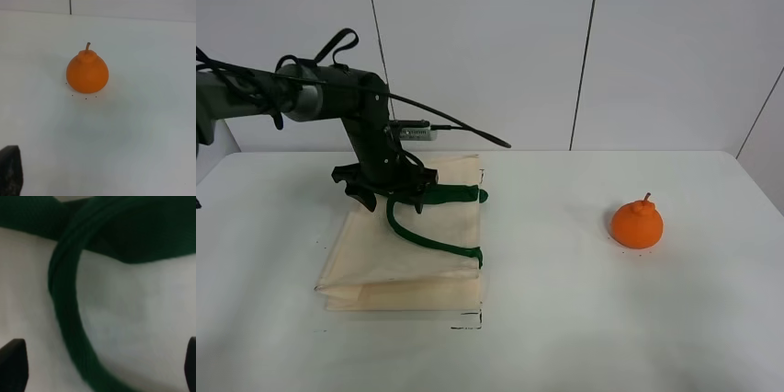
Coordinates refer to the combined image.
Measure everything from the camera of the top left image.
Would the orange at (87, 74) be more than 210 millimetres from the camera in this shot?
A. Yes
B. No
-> A
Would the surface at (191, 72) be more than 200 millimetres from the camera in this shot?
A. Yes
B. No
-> A
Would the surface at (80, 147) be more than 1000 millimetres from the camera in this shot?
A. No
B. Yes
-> A
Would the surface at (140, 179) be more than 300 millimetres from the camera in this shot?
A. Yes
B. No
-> A
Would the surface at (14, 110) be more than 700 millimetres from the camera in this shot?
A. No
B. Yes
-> A
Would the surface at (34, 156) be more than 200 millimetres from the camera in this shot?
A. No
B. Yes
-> B
